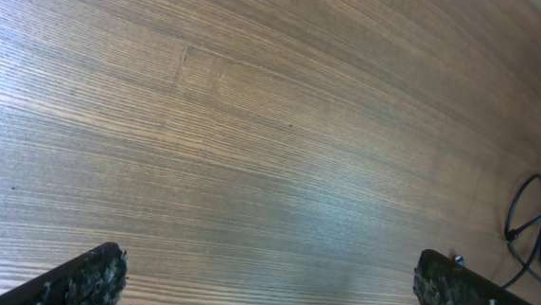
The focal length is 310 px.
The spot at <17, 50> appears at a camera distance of 24 cm.
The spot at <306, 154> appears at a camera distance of 35 cm.
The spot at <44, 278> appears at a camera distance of 7 cm.
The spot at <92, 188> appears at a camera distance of 27 cm.
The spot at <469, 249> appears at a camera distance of 49 cm.
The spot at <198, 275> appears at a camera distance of 31 cm.
